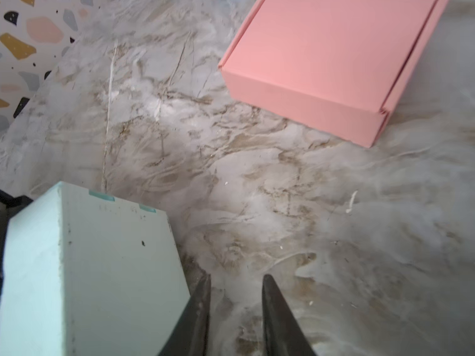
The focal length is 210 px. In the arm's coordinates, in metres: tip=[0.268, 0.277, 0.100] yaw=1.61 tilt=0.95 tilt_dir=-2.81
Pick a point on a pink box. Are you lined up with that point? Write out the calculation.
Pink box: at (322, 54)
Spot straight below the gripper: (273, 279)
Gap right in the image ≈ 0.064 m
Gap up in the image ≈ 0.154 m
Image right, in the arm's axes = (cos(yaw), sin(yaw)) = (cos(1.61), sin(1.61)) = (-0.039, 0.999)
Image up, in the arm's axes = (-sin(yaw), cos(yaw)) = (-0.999, -0.039)
Move = gap right × image right + gap up × image up = 0.064 × (-0.039, 0.999) + 0.154 × (-0.999, -0.039) = (-0.156, 0.058) m
New position = tip + move = (0.268, 0.277) + (-0.156, 0.058) = (0.112, 0.335) m
Distance to move = √((-0.156)² + 0.058²) = 0.166 m
Lined up (within 0.02 m)? 0.166 ≥ 0.02, so no
